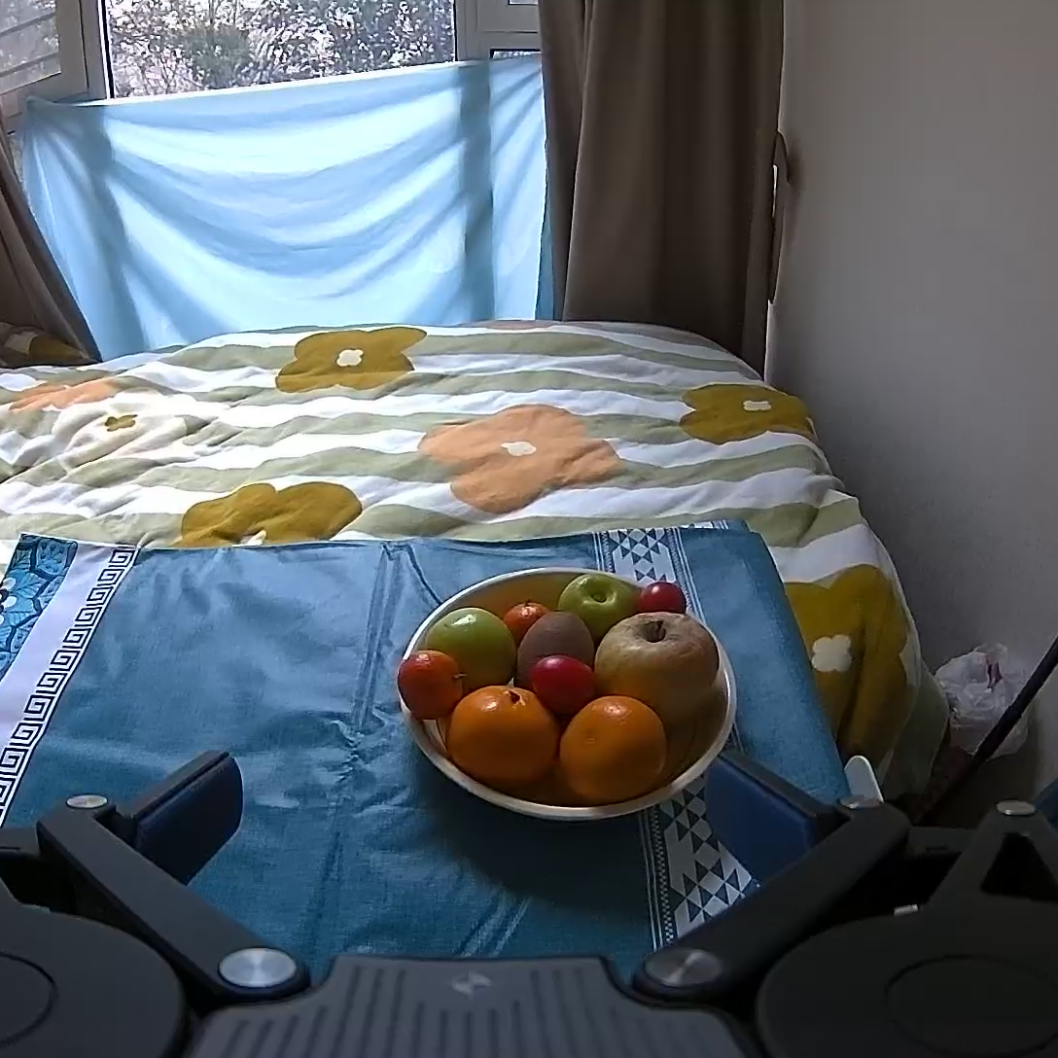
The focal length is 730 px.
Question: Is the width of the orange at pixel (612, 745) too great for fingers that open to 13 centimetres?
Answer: nope

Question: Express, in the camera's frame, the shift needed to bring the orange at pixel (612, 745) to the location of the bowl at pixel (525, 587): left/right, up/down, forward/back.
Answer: left by 3.3 centimetres, up by 7.8 centimetres and forward by 14.0 centimetres

